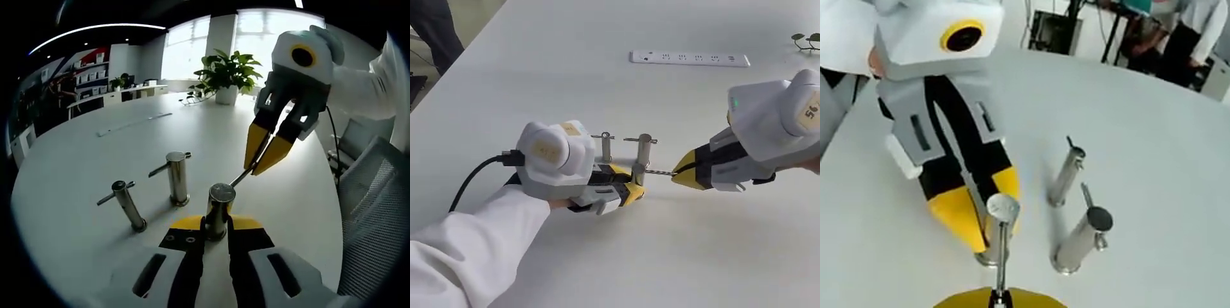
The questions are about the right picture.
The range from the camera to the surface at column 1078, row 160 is 19.6 centimetres.
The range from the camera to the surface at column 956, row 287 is 15.9 centimetres.
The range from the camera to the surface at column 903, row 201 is 20.1 centimetres.
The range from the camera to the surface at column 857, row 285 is 13.6 centimetres.
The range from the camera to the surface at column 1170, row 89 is 60.7 centimetres.
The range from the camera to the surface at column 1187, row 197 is 29.0 centimetres.
